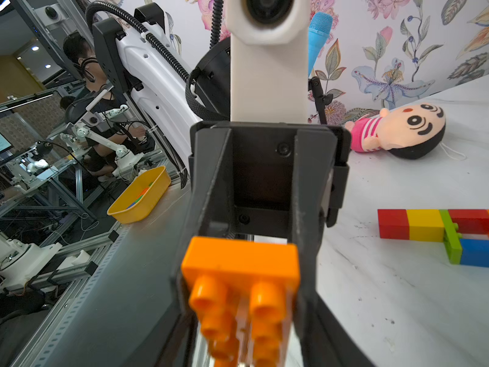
Operator: Given the gripper's current pointing direction, how far ahead of the fingertips is the joined bricks at column 448, row 236?
A. 147 millimeters
B. 35 millimeters
C. 17 millimeters
D. 72 millimeters
Robot: A
Operator: Does the end effector have to travel left to line up with the joined bricks at column 448, row 236?
A. No
B. Yes
Robot: A
